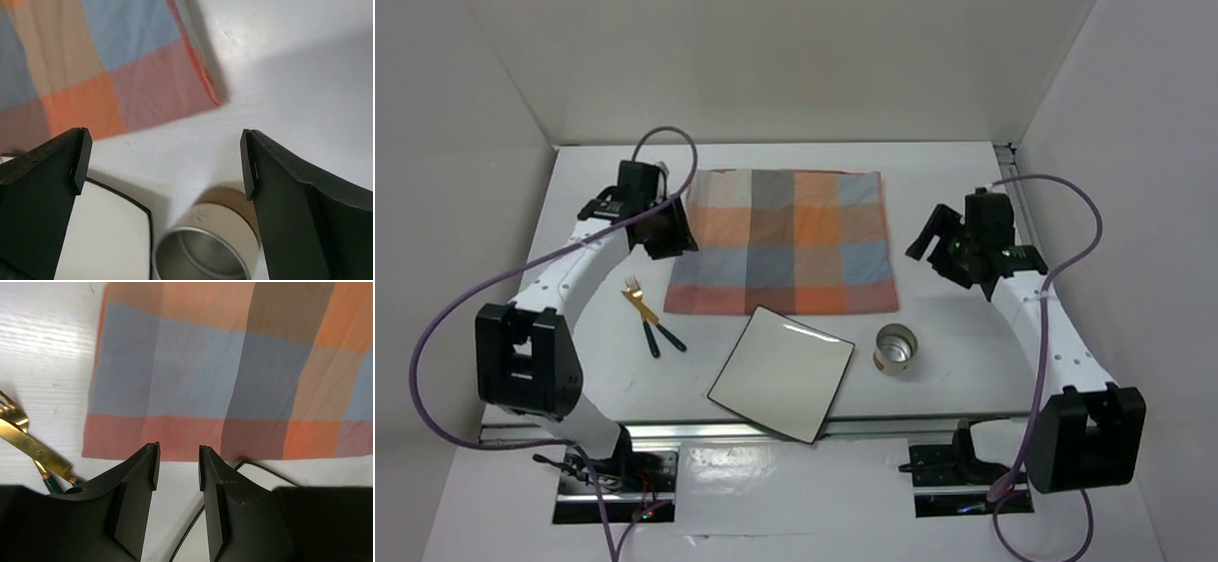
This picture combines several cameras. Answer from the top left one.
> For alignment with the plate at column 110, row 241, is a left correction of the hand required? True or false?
true
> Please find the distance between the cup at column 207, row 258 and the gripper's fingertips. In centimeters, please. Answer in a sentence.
The gap from the gripper tips to the cup at column 207, row 258 is around 19.0 cm.
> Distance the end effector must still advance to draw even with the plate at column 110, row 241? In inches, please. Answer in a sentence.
The along-axis distance from the fingertips to the plate at column 110, row 241 works out to 1.4 in.
